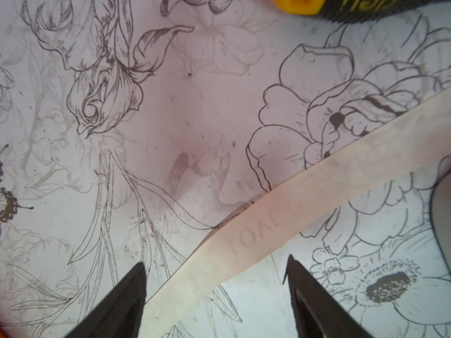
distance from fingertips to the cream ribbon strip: 6.4cm
